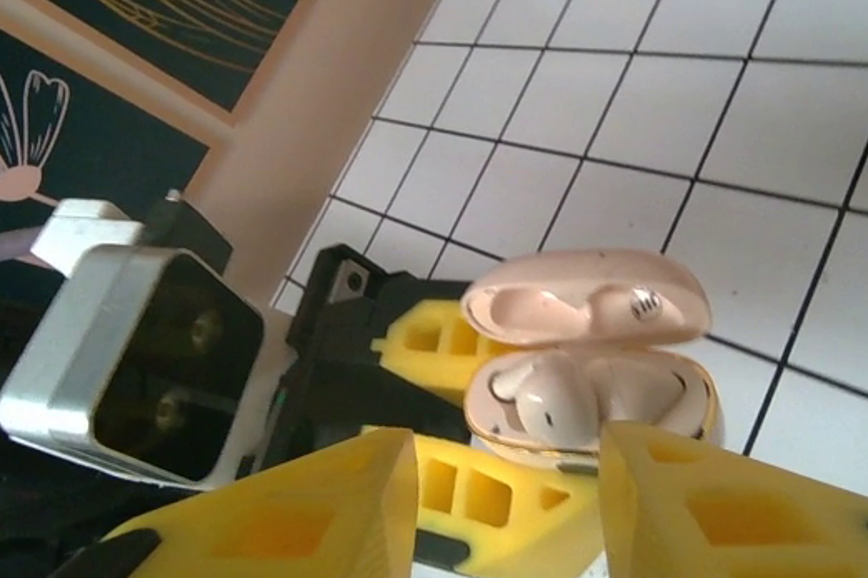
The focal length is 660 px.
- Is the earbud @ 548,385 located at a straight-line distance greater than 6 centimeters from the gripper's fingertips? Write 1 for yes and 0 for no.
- 0
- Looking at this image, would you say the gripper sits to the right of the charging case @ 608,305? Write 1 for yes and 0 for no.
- 0
